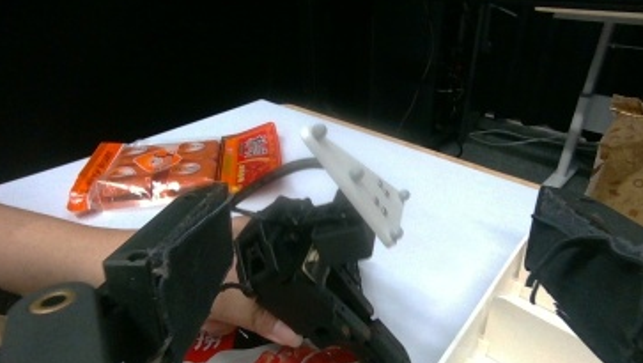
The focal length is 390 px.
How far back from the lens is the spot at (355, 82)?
162.2 centimetres
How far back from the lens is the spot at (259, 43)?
154.5 centimetres
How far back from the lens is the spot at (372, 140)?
61.4 centimetres
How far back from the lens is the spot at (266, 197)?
48.5 centimetres
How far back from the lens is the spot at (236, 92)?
154.5 centimetres
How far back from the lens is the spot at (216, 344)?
27.7 centimetres
